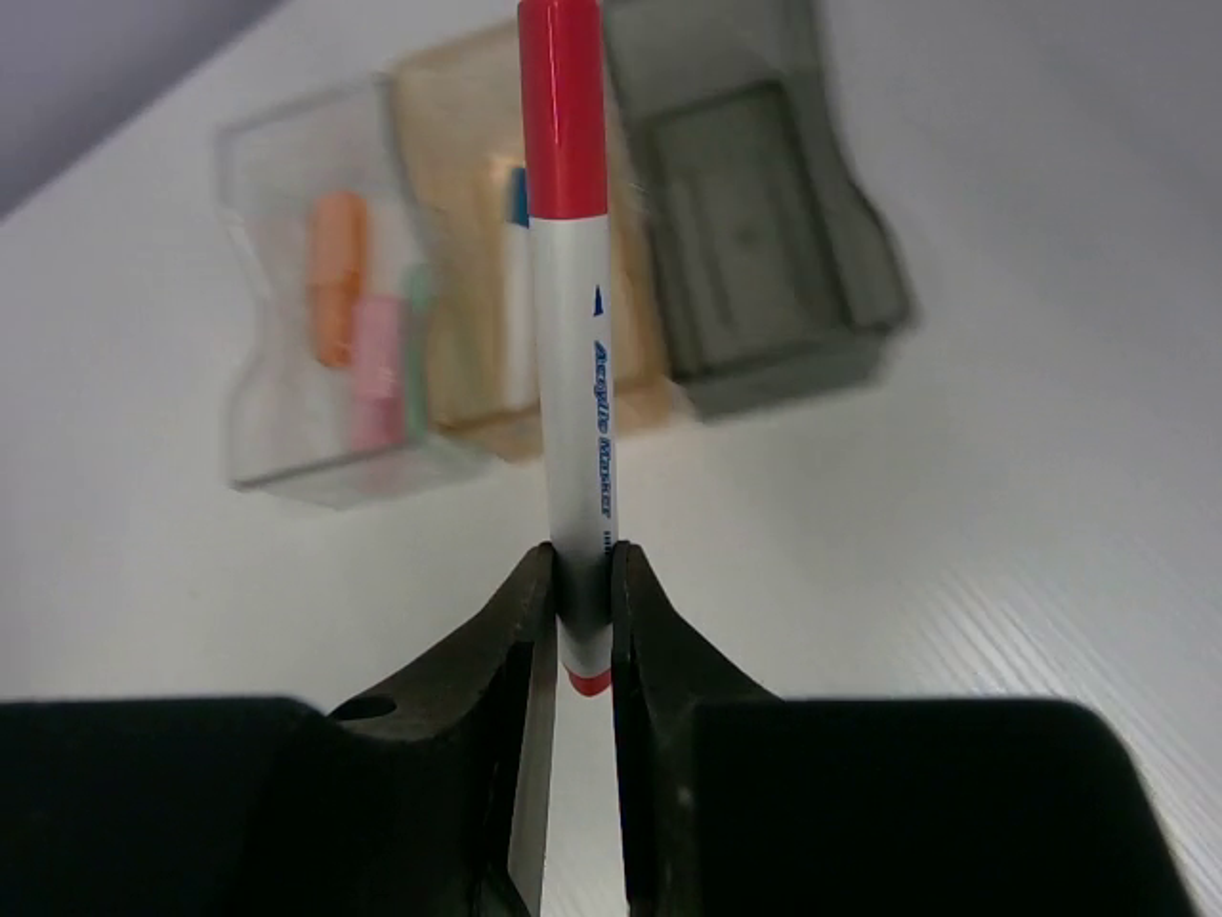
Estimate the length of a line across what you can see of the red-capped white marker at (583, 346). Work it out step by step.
Physical size ≈ 1.3 cm
Edge pixels: (537, 348), (610, 345)
Size in the image = √((610 − 537)² + (348 − 345)²) = 73 px
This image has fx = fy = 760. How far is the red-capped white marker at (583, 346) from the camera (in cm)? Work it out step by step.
Depth = focal length × physical size ÷ size in the image = 760 × 1.3 ÷ 73 = 13.5 cm
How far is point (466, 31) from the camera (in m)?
0.375
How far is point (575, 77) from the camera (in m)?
0.115
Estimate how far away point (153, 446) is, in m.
0.357
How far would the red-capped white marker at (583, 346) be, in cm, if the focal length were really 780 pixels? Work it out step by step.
Depth = focal length × physical size ÷ size in the image = 780 × 1.3 ÷ 73 = 13.9 cm
